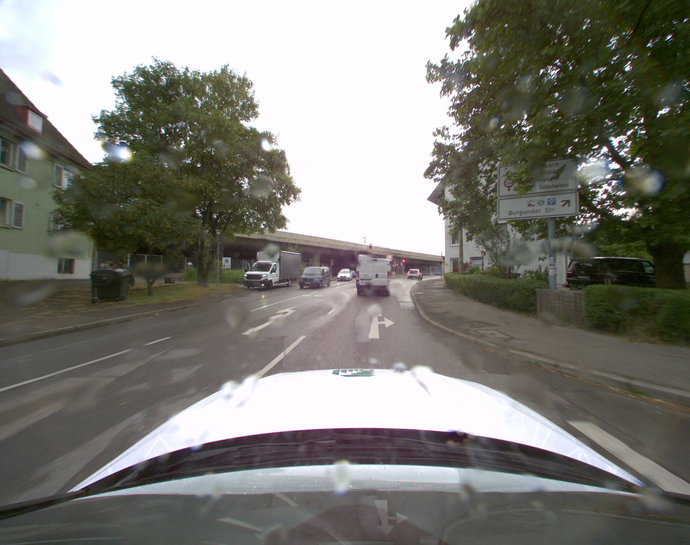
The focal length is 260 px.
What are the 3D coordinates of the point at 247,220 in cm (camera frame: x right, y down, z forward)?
(-803, -388, 2024)

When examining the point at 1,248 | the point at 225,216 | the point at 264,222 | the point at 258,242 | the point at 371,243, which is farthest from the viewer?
the point at 371,243

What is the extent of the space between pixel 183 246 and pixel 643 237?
19.6 metres

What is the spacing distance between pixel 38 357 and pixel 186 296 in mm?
9735

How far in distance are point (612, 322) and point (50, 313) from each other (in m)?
16.2

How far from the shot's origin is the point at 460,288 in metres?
14.6

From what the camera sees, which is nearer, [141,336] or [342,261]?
[141,336]

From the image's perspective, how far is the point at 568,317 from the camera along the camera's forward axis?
6.54m

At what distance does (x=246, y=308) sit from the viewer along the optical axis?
10999mm

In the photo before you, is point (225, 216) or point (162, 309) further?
point (225, 216)

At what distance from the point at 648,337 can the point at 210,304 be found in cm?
1470

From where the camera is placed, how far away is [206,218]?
741 inches

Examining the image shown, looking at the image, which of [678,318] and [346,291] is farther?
[346,291]

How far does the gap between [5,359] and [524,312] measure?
1240cm

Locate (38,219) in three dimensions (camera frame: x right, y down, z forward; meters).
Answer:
(-17.18, -2.78, 14.25)

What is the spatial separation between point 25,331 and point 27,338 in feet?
1.37

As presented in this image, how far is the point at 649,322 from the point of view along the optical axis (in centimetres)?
534

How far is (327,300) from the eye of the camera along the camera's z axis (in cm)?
1334

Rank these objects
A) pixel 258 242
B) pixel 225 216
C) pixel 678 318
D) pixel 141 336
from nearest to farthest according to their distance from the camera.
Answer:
1. pixel 678 318
2. pixel 141 336
3. pixel 225 216
4. pixel 258 242

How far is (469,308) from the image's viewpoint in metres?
9.64

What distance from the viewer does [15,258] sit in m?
13.1

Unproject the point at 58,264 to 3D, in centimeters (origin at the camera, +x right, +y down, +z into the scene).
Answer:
(-1745, -35, 1547)

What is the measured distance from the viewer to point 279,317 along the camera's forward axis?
8.76 metres
